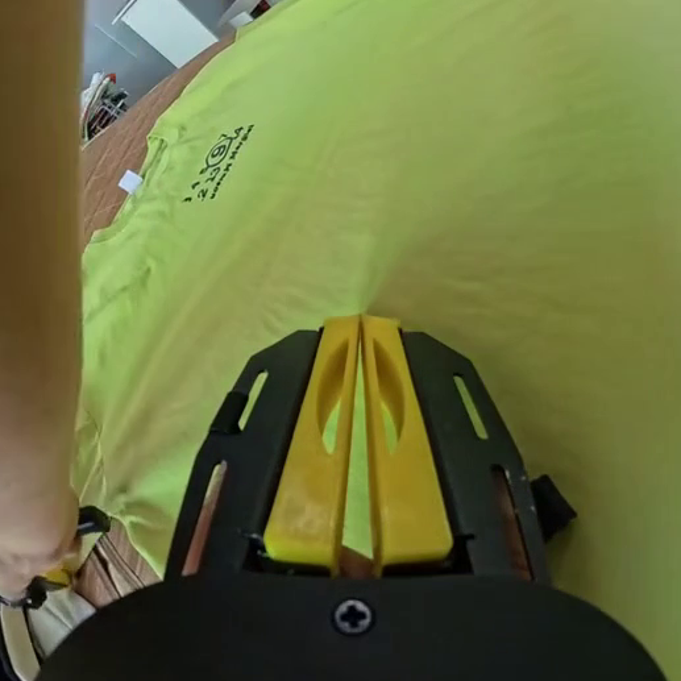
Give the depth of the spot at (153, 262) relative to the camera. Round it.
About 36 cm
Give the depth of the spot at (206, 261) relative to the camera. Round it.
About 30 cm
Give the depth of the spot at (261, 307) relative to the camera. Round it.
About 24 cm
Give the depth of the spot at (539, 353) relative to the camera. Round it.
About 13 cm
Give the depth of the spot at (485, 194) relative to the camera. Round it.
About 16 cm
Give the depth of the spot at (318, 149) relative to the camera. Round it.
About 26 cm
